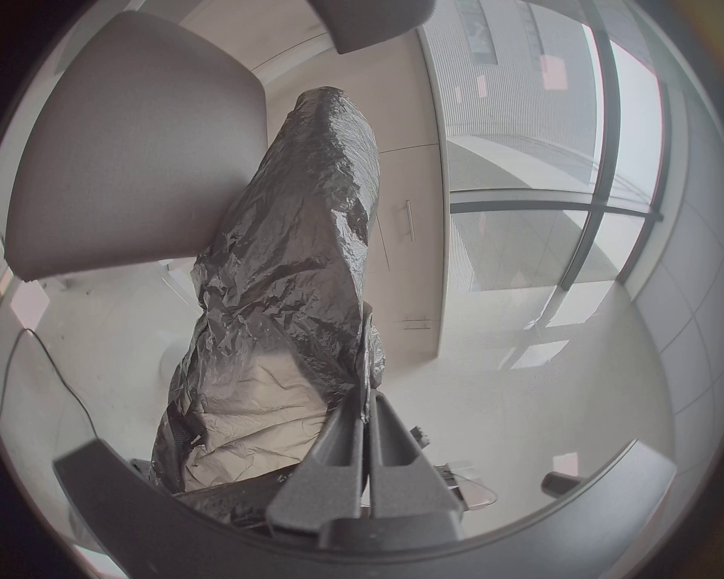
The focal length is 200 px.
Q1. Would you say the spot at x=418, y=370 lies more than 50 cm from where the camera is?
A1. Yes.

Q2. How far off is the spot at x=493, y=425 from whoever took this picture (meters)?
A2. 0.844 m from the camera.

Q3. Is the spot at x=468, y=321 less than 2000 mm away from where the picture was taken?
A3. Yes.

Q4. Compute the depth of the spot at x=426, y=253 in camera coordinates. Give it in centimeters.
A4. The camera is 71.0 cm from the spot at x=426, y=253.

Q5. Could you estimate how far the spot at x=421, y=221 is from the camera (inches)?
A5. Roughly 24.5 in.

